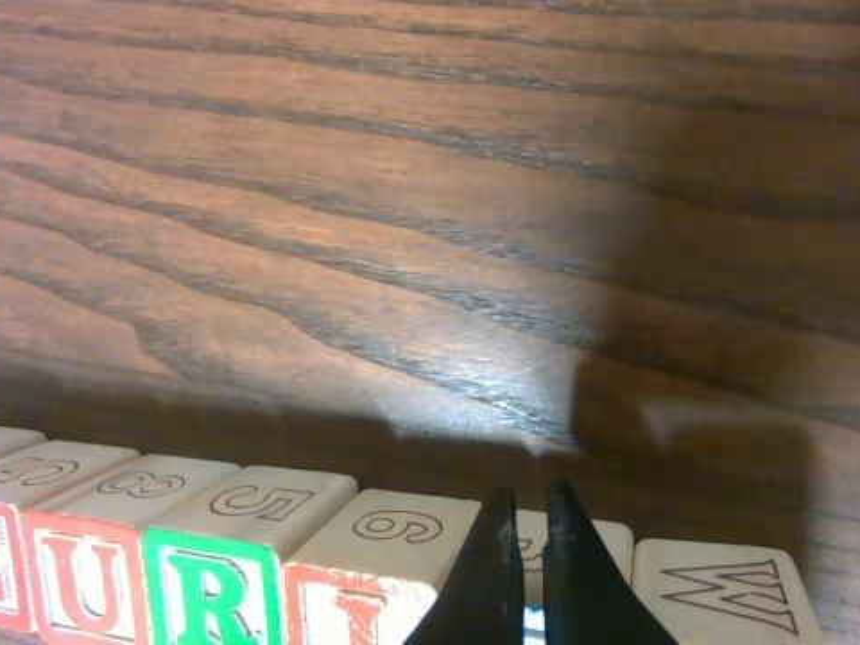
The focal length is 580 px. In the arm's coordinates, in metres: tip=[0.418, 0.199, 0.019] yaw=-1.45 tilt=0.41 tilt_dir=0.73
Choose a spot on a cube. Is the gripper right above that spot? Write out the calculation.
Cube: at (85, 527)
Going straight down, the gripper lands at: (545, 477)
Gap right in the image ~ -0.085 m
Gap up in the image ~ -0.009 m
Image right, in the arm's axes = (cos(yaw), sin(yaw)) = (cos(-1.45), sin(-1.45)) = (0.121, -0.993)
Image up, in the arm's axes = (-sin(yaw), cos(yaw)) = (0.993, 0.121)
Move = gap right * image right + gap up * image up = -0.085 * (0.121, -0.993) + (-0.009) * (0.993, 0.121) = (-0.019, 0.083) m
Target = tip + move = (0.418, 0.199) + (-0.019, 0.083) = (0.399, 0.282) m
Length of the move = sqrt((-0.019)**2 + 0.083**2) = 0.085 m
Lined up (within 0.02 m)? 0.085 >= 0.02, so no
